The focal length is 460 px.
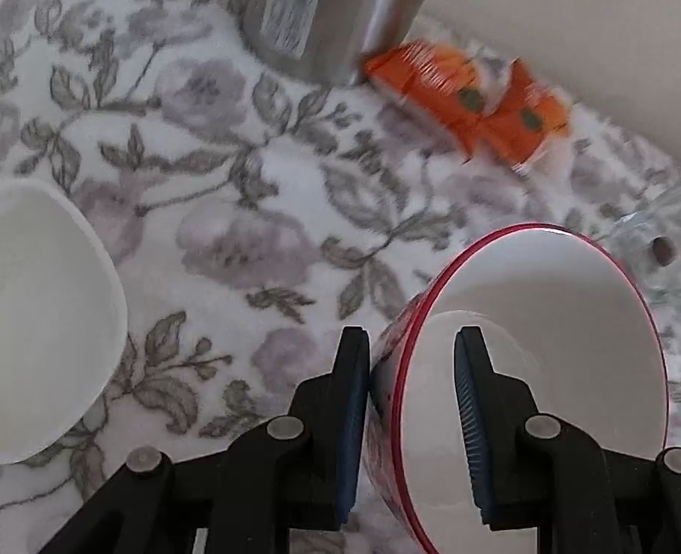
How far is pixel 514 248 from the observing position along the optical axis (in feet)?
0.492

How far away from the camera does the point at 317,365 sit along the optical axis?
0.239 m

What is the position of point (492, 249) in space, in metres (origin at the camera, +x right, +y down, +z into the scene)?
(0.051, -0.009, 0.149)

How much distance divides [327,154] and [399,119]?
6.6 centimetres

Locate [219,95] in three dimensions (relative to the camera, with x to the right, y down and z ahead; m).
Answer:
(-0.084, -0.117, 0.284)

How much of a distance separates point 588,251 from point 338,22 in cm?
20.9

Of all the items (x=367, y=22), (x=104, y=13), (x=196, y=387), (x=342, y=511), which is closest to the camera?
(x=342, y=511)

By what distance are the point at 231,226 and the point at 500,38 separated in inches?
12.47

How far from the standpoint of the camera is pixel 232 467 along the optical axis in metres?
0.074

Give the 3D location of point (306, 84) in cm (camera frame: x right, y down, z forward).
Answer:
(-2.7, -13.4, 30.5)

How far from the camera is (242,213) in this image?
25.8 centimetres

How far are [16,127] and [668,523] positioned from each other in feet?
1.141

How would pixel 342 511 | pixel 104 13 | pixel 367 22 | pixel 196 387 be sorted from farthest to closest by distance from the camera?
1. pixel 104 13
2. pixel 367 22
3. pixel 196 387
4. pixel 342 511

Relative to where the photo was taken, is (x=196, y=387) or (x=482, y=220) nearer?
(x=196, y=387)

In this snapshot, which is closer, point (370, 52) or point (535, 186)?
point (370, 52)

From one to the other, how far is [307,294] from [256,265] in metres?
0.032

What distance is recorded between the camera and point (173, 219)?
0.246 meters

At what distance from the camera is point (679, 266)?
27.9 centimetres

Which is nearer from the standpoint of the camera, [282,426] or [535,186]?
[282,426]

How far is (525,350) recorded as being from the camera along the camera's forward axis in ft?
0.575

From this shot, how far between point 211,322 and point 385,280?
3.97 inches

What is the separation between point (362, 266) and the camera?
0.264 metres

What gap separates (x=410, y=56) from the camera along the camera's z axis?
283 millimetres
